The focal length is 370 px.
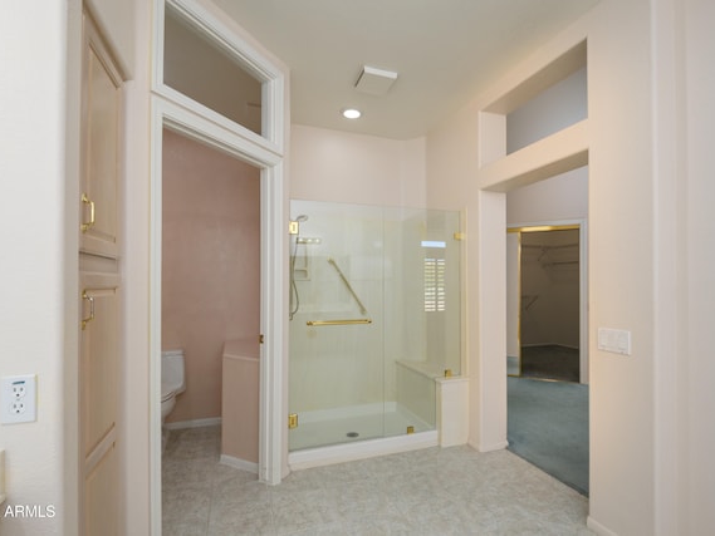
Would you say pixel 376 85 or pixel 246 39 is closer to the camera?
pixel 246 39

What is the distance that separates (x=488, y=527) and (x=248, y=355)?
5.89ft

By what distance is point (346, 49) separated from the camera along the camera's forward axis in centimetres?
236

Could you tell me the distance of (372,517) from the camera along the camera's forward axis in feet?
6.76

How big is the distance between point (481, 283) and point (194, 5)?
2.53 metres

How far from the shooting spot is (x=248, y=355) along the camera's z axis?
2.66 meters

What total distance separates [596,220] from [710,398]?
932 mm

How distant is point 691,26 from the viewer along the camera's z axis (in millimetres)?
1589

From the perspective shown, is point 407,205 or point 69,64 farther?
point 407,205

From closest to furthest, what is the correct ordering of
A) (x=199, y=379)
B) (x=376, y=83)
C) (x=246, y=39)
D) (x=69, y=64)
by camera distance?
(x=69, y=64)
(x=246, y=39)
(x=376, y=83)
(x=199, y=379)

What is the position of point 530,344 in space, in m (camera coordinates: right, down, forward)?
(3.10, 1.36, 6.54)

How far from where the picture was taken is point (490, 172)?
2.77 m

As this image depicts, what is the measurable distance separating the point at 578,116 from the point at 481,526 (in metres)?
4.80

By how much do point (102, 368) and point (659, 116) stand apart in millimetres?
2547

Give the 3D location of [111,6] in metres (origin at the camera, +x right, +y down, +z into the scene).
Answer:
(-0.90, -0.95, 1.38)

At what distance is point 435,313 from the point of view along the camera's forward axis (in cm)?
323

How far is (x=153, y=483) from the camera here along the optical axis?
168 centimetres

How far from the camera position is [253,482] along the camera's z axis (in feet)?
7.99

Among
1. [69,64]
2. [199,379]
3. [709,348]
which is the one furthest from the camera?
[199,379]

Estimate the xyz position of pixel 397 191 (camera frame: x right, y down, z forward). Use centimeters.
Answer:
(43, -80, 388)

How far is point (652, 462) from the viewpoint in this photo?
1.63 m

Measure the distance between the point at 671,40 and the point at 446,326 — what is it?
2271 millimetres

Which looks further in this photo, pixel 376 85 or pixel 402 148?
pixel 402 148
